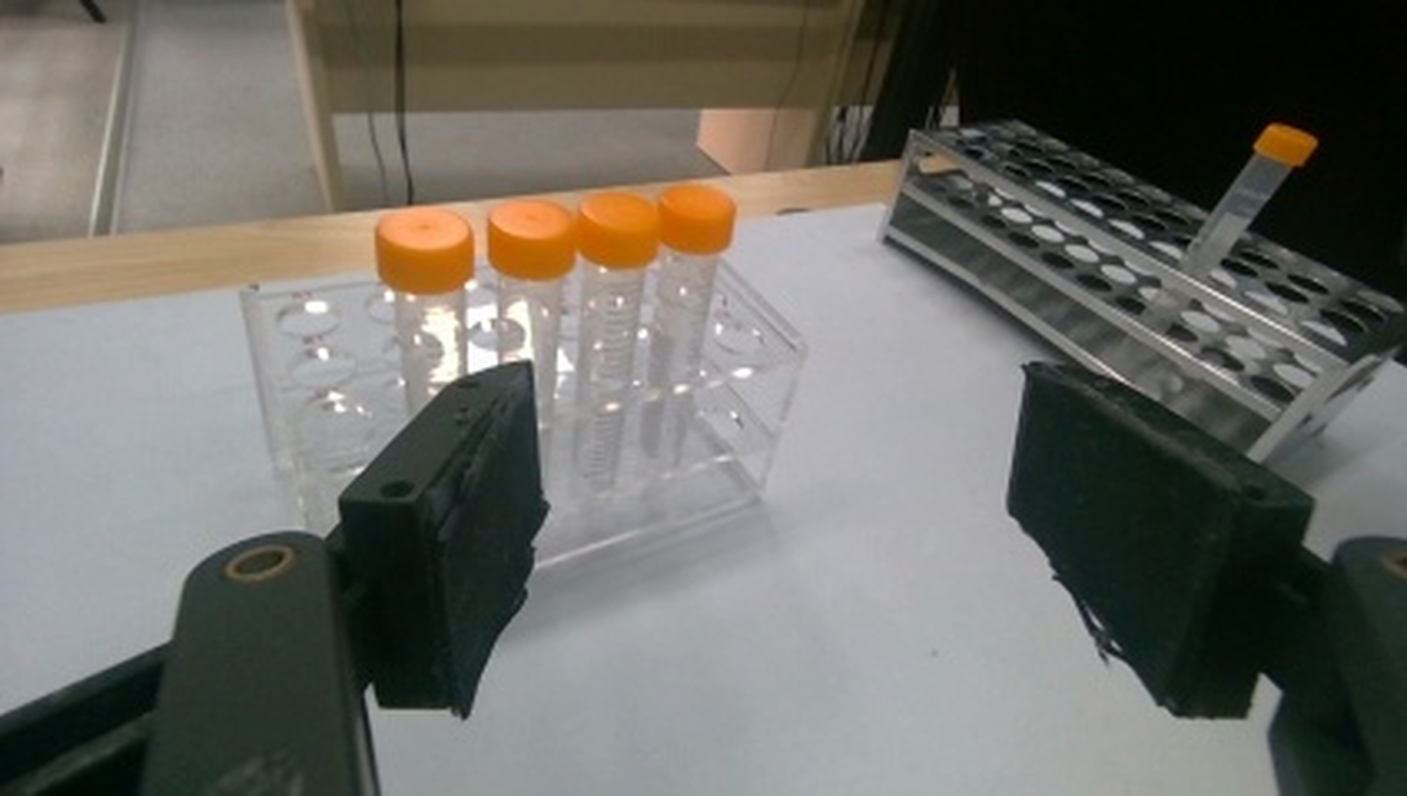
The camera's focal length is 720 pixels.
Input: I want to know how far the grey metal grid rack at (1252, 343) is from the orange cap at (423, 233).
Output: 0.353 m
